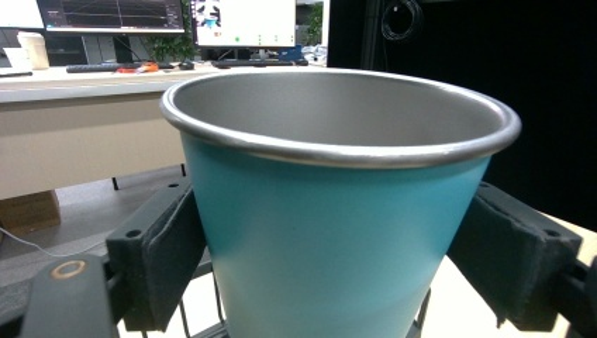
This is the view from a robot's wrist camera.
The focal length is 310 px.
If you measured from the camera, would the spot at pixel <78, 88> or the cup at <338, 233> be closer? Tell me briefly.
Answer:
Looks like the cup at <338, 233>.
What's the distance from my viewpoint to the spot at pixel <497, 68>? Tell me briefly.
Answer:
1.022 metres.
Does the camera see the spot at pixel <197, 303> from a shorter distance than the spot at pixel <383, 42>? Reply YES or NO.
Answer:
YES
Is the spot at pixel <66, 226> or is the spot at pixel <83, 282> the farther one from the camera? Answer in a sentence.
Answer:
The spot at pixel <66, 226> is the farther one.
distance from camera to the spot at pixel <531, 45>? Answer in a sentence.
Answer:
I'd say 0.937 metres.
